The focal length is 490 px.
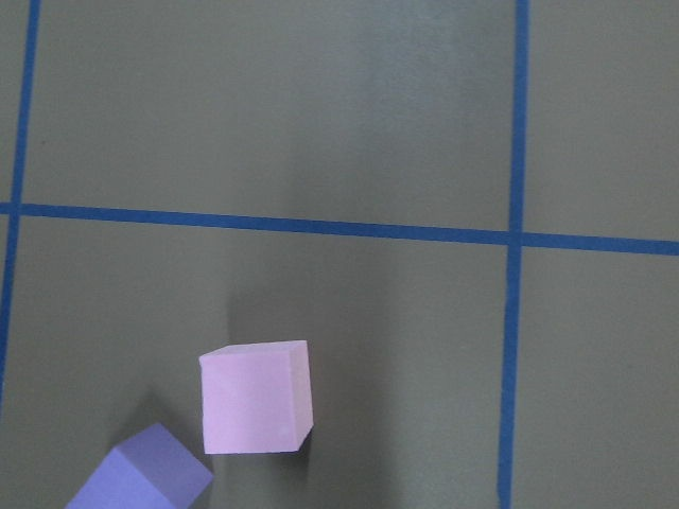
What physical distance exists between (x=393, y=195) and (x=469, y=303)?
0.098m

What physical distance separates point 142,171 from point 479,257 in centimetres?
27.2

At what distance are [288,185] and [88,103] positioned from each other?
0.599 ft

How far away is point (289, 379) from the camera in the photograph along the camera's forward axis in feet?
1.016

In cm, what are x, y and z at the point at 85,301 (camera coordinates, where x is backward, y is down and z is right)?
(-39.4, 4.0, -20.5)

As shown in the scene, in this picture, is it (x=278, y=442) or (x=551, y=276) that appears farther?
(x=551, y=276)

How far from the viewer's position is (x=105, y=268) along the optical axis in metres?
0.393

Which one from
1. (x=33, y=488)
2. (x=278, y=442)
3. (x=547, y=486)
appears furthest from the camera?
(x=33, y=488)

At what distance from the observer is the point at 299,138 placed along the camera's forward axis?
380 mm

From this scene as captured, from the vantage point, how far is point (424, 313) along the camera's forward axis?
0.363 meters

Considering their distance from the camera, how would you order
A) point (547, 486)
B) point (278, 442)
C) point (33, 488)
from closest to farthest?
1. point (278, 442)
2. point (547, 486)
3. point (33, 488)

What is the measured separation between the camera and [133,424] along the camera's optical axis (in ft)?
1.263

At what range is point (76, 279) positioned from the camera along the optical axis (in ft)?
1.299

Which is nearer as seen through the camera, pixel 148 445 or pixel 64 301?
pixel 148 445

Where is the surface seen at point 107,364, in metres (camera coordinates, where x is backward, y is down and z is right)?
(-0.390, 0.089, -0.185)

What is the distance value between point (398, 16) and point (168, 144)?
0.206m

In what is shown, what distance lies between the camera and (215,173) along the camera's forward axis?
38.6 cm

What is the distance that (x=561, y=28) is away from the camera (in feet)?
1.184

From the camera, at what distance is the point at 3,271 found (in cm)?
40.4

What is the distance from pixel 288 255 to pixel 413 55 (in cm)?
18.0

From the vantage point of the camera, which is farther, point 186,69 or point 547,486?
point 186,69

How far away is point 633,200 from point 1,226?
49.5cm

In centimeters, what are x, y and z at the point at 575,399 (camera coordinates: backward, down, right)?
(-34.8, 10.4, 16.8)
